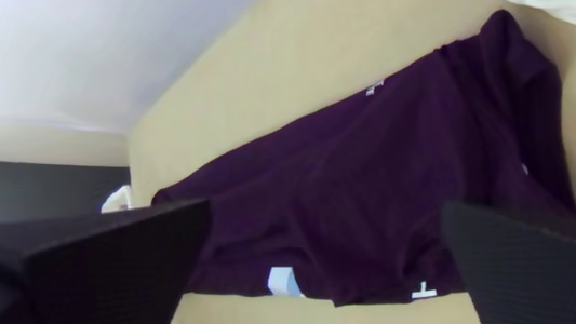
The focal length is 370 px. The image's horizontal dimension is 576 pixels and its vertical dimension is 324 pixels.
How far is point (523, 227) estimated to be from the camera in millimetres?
63

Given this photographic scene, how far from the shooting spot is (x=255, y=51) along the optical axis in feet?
1.56

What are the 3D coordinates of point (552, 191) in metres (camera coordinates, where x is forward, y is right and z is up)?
(0.203, 0.176, -0.026)

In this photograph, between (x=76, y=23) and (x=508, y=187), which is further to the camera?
(x=76, y=23)

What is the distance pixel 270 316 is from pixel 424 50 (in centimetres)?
36.9

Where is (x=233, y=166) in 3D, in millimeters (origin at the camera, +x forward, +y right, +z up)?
(468, -68, -7)

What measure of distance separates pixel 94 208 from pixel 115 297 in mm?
1863

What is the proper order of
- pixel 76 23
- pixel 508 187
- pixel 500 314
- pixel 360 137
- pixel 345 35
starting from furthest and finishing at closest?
pixel 76 23, pixel 345 35, pixel 360 137, pixel 508 187, pixel 500 314

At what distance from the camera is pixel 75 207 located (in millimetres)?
1600

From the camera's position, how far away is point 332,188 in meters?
0.34

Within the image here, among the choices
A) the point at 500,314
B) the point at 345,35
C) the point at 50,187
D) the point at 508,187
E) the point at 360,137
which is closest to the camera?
the point at 500,314

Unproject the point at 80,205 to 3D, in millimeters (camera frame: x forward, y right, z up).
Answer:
(1624, -1026, -241)

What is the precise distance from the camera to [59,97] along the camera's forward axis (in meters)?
0.91

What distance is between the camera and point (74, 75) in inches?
31.80

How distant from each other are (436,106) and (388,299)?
7.24 inches

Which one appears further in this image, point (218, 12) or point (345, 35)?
point (218, 12)

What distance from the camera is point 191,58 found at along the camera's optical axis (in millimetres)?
833

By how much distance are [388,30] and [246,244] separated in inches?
12.33

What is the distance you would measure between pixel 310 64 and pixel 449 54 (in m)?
0.19

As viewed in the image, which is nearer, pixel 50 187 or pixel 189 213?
pixel 189 213

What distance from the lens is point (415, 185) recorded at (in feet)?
0.94

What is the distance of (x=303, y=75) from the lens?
40.5cm

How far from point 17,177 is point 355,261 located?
1757mm
